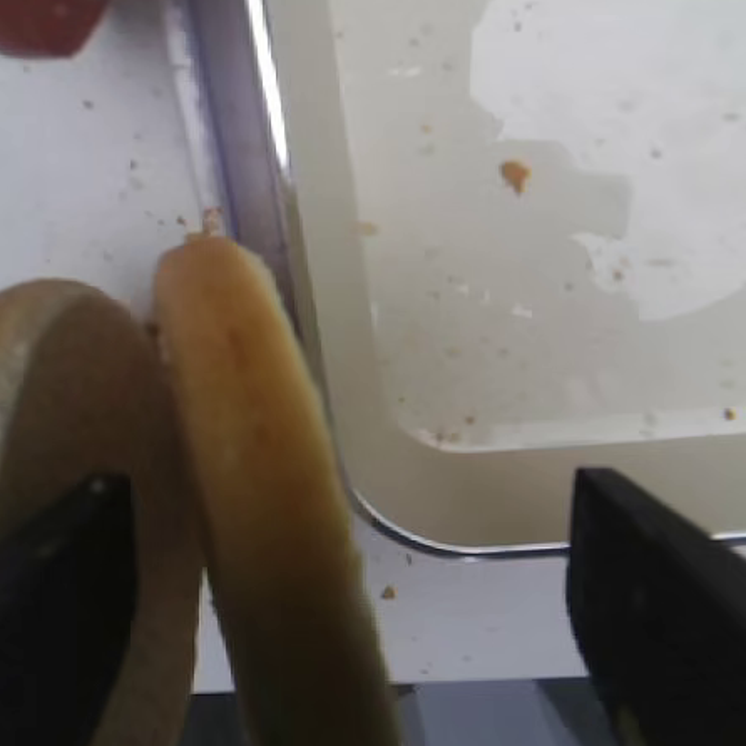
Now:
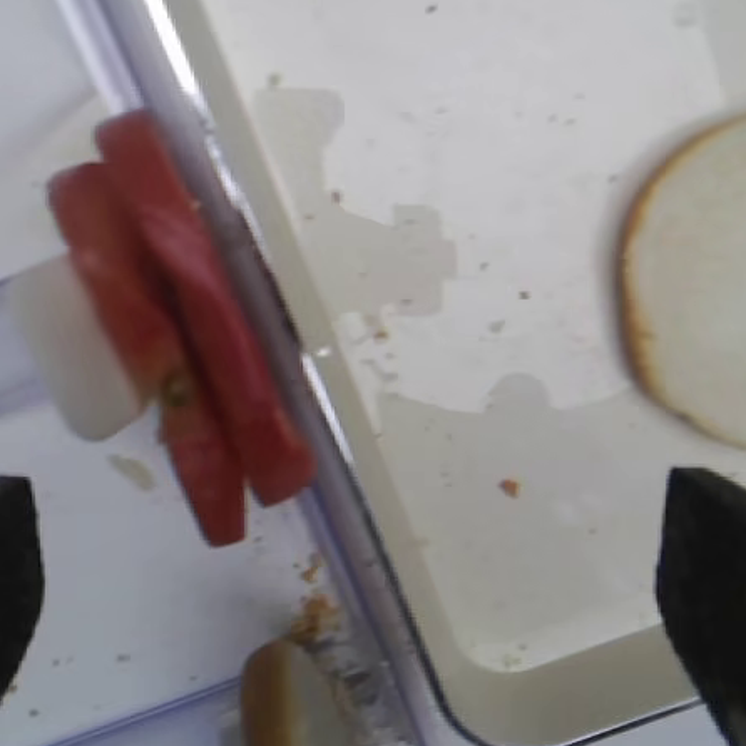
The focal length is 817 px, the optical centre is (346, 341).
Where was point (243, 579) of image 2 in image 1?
[113, 218]
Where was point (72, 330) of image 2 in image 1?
out of view
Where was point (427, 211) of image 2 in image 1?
out of view
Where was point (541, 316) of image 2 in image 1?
out of view
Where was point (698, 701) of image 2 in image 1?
on the gripper
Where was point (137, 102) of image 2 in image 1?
out of view
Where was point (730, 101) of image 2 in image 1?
out of view
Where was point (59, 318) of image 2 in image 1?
out of view
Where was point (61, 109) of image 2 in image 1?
out of view
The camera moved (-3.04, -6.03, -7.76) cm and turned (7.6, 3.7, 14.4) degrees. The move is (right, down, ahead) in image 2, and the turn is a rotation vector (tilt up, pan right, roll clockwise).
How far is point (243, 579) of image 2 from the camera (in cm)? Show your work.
Same point in image 1: (113, 218)
Lens distortion: small
With the camera's turn undone = (113, 218) rotated by (-7.6, -3.7, -14.4) degrees = (47, 394)
Parallax in x = 47 - 243 = -196 px
Pixels from centre = 47 - 346 = -299 px
Depth = (focal length · move right - pixels from centre · move ahead) / parallax = (817 · (-3.04) - (-299) · (-7.76)) / (-196) = (-2483.68 - 2320.24) / (-196) = -4803.92 / (-196) = 24.5 cm
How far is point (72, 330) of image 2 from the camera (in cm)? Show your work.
Same point in image 1: out of view, so can't triangulate
Depth by eye ≈ 17.2 cm
